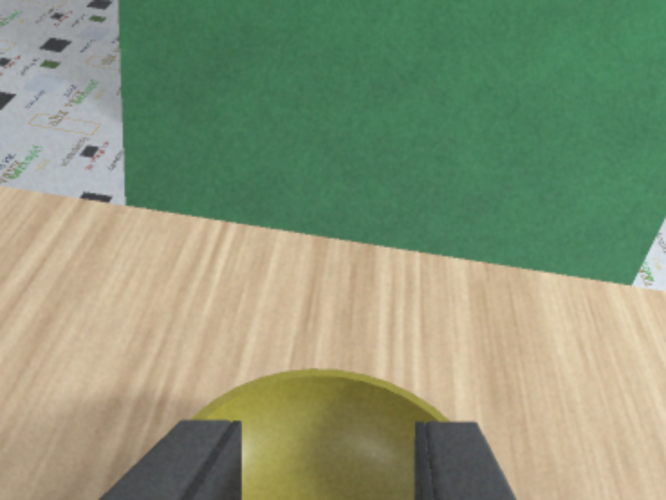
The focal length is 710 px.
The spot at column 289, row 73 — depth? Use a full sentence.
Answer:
The camera is separated from the spot at column 289, row 73 by 26.1 in.
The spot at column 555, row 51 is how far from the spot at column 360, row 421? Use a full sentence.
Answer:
A string stretched from the spot at column 360, row 421 to the spot at column 555, row 51 would measure 19.7 in.
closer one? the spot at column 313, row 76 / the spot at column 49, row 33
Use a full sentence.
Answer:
Comparing how far the spot at column 313, row 76 and the spot at column 49, row 33 are from the camera, the nearer is the spot at column 313, row 76.
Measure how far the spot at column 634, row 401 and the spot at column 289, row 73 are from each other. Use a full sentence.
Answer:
The spot at column 289, row 73 lies at a distance from the spot at column 634, row 401 of about 18.9 in.
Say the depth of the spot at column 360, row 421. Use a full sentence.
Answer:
The depth of the spot at column 360, row 421 is 9.1 in.
